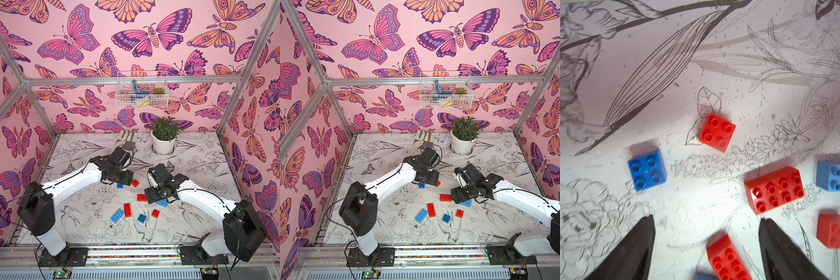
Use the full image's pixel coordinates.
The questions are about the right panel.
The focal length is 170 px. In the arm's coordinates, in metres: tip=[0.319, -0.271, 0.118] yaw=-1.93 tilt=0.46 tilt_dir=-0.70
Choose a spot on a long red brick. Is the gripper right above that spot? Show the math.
Long red brick: pixel (728, 261)
Where the gripper would land: (693, 174)
Offset right in the picture ≈ 0.039 m
Offset up in the picture ≈ -0.091 m
Picture right, in the arm's axes = (cos(yaw), sin(yaw)) = (cos(-1.93), sin(-1.93)) = (-0.352, -0.936)
Picture up, in the arm's axes = (-sin(yaw), cos(yaw)) = (0.936, -0.352)
Move = offset right × picture right + offset up × picture up = 0.039 × (-0.352, -0.936) + (-0.091) × (0.936, -0.352) = (-0.099, -0.004) m
Target = tip + move = (0.319, -0.271) + (-0.099, -0.004) = (0.220, -0.275) m
Distance to move = √((-0.099)² + (-0.004)²) = 0.099 m
Lined up (within 0.02 m)? 0.099 ≥ 0.02, so no
